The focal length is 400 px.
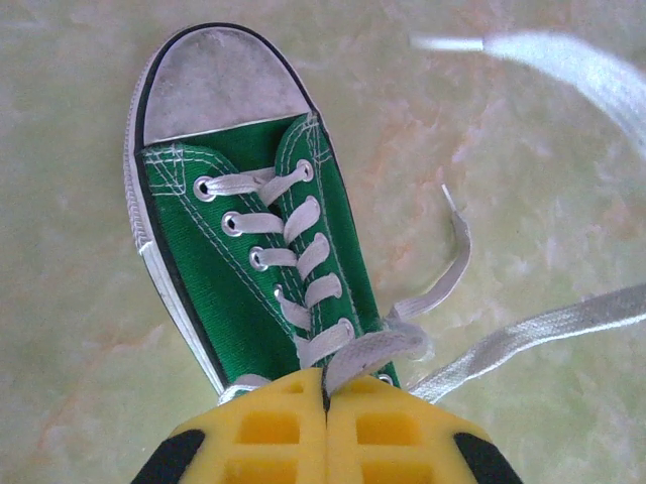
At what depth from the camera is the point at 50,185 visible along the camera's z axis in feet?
0.536

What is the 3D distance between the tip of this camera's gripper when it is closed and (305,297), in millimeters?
46

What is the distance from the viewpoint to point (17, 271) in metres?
0.153

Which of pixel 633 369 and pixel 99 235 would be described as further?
pixel 633 369

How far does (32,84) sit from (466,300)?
23.8 centimetres

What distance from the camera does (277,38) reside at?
0.217 metres

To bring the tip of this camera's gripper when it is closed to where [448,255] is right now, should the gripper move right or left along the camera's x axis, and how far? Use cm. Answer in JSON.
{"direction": "right", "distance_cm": 7.2}

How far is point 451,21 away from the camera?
270 mm

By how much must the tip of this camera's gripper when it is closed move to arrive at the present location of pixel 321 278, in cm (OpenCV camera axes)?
(-0.2, -1.7, 4.3)

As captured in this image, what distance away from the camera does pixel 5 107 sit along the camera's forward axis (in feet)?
0.535

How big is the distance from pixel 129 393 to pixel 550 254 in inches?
10.00

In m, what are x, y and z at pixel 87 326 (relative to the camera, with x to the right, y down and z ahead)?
(-0.095, 0.034, 0.158)

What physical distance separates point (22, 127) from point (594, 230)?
1.118ft

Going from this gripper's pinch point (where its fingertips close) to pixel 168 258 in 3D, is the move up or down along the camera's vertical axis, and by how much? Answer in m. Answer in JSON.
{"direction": "up", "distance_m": 0.023}

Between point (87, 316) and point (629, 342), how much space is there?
1.070ft

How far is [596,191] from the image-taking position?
0.288 metres

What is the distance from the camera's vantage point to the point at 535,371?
0.771ft

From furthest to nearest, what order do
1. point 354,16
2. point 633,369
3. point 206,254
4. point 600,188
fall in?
point 600,188 → point 633,369 → point 354,16 → point 206,254

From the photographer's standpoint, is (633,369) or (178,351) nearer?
(178,351)

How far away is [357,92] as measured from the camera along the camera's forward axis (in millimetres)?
229

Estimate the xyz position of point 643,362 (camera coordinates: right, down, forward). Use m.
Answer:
(0.220, 0.083, 0.270)

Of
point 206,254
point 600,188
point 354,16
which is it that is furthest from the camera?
point 600,188

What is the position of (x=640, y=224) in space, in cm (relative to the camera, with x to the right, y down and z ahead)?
(24.2, -1.3, 30.0)

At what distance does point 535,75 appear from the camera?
0.291 m

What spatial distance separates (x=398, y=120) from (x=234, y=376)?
17.0cm

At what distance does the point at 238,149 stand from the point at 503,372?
19.0 centimetres
